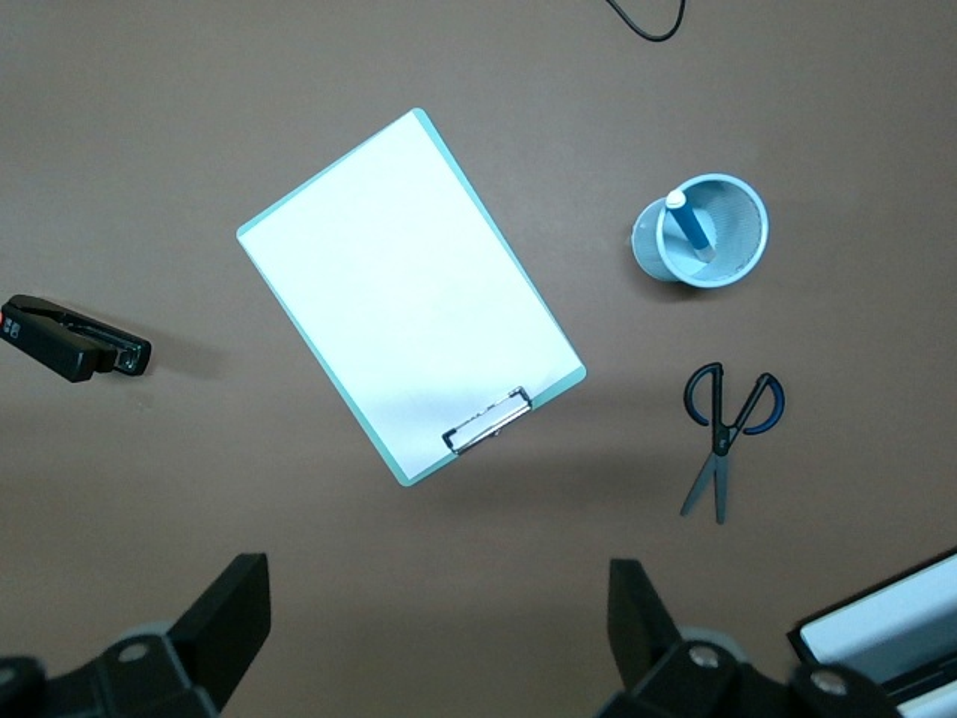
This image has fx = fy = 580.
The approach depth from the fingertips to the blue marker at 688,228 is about 34 cm.
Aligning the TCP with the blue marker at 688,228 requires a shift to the right.
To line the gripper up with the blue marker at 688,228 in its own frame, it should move 19 cm to the right and 13 cm up.
